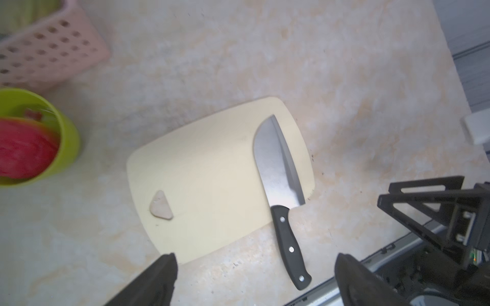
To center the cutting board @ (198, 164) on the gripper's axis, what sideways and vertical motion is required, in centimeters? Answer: You'd move 8.3 cm left and 4.3 cm down.
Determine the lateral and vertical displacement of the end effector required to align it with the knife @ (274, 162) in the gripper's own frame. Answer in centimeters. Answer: It's 4.3 cm right and 4.9 cm down in the gripper's frame.
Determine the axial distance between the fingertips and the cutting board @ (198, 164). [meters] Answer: Estimated 0.182 m.
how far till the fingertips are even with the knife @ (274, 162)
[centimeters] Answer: About 19.9 cm along the axis.
